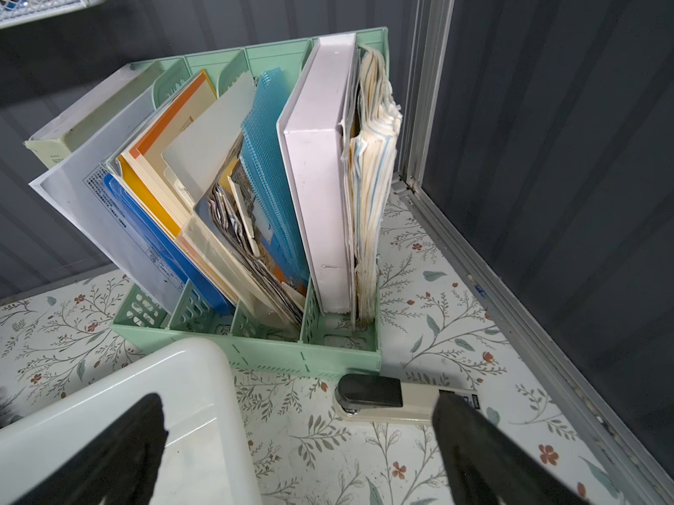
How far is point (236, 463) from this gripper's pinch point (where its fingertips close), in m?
0.16

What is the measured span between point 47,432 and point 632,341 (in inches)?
23.07

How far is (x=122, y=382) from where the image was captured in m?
0.26

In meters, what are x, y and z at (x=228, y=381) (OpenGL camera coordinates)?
(-0.098, -0.107, -0.243)

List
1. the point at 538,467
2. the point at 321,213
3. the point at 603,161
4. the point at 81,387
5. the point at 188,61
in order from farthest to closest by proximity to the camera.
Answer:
the point at 81,387
the point at 188,61
the point at 603,161
the point at 321,213
the point at 538,467

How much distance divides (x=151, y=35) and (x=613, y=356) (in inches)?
25.79

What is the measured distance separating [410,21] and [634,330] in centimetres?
45.5

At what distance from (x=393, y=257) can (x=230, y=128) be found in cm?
31.1

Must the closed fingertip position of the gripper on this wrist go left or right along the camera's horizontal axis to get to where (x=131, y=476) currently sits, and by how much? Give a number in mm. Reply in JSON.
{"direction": "left", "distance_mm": 46}

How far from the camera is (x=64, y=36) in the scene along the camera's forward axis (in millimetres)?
306

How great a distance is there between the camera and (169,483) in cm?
29.3

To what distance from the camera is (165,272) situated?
352 millimetres

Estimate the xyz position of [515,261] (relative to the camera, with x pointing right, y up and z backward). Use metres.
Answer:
(0.254, -0.012, -0.442)

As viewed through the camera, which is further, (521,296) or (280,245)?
(521,296)

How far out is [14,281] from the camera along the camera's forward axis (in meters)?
0.49

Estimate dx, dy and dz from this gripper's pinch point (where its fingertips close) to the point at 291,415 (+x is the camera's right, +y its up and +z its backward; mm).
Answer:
(-46, -134, -245)

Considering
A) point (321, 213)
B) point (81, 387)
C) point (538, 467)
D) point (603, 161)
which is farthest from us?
point (81, 387)

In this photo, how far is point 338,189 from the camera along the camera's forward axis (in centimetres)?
23.6

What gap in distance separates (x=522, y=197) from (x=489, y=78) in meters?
0.15

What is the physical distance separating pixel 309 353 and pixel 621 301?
1.042 ft

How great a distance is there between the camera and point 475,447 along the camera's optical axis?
0.267 ft

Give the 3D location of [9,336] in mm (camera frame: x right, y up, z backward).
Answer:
(-551, -133, -413)

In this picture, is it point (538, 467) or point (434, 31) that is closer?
point (538, 467)

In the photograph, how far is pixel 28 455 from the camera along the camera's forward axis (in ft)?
0.81

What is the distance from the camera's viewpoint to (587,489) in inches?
11.92

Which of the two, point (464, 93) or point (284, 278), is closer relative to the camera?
point (284, 278)

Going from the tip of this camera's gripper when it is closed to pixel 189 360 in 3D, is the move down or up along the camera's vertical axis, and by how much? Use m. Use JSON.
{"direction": "down", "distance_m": 0.051}
